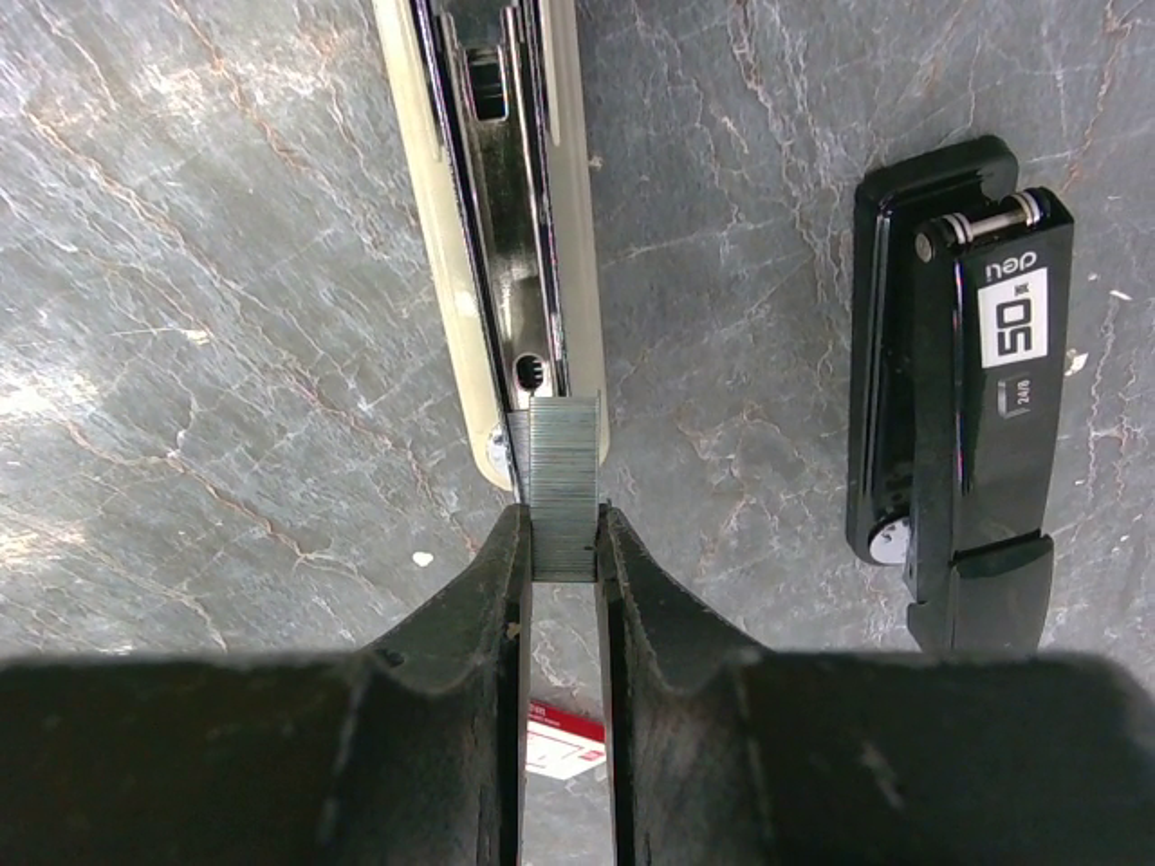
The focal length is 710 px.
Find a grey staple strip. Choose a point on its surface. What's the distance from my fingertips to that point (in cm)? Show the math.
Where the fingertips would meet: at (563, 520), depth ≈ 14.9 cm
Grey staple strip: at (563, 423), depth ≈ 12.9 cm
Ahead = object depth - fingertip depth = 12.9 - 14.9 = -2.0 cm
Right of the fingertips ≈ 0.0 cm
Down from the fingertips ≈ -2.0 cm
Distance = √(ahead² + right² + down²) = √((-2.0)² + 0.0² + (-2.0)²) = 2.8 cm
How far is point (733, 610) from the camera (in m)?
0.273
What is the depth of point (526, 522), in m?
0.134
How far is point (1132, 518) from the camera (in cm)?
26.4
